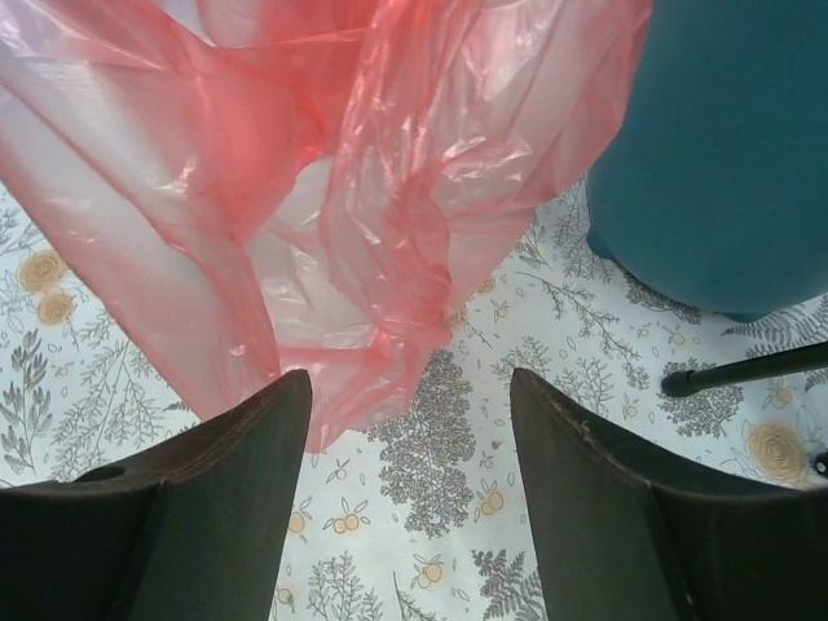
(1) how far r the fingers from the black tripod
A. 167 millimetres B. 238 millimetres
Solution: B
